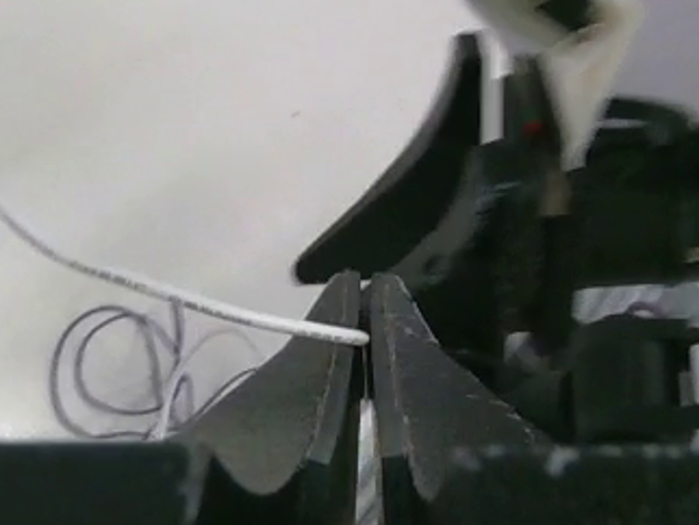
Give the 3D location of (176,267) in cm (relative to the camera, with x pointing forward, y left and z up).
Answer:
(49.7, 9.9, -0.3)

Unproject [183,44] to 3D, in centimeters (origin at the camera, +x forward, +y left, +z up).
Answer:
(54.6, 10.8, 14.1)

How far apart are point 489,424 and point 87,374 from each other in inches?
15.82

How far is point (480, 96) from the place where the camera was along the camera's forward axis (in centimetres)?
29.7

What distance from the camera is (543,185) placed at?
0.247 meters

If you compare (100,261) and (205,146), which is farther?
(205,146)

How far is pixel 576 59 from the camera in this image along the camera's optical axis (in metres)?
0.237

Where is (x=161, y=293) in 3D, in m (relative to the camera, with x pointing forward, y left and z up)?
(0.485, 0.105, -0.017)

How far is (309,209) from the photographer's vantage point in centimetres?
55.9

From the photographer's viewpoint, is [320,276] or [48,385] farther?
[48,385]

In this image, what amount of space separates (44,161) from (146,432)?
0.159 meters

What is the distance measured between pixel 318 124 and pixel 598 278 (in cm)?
33.2

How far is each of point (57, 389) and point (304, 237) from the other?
18.0cm

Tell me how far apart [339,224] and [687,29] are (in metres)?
0.475

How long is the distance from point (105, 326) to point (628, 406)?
0.951 ft

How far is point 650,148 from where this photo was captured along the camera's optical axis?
0.909ft

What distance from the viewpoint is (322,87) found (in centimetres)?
59.6

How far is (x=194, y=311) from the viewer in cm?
49.5

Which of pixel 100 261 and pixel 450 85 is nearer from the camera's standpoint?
pixel 450 85

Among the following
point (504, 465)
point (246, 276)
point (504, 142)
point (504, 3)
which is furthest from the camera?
point (246, 276)

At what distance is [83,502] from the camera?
0.034 meters

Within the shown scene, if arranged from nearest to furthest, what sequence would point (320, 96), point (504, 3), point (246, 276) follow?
1. point (504, 3)
2. point (246, 276)
3. point (320, 96)

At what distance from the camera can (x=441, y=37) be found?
678 millimetres
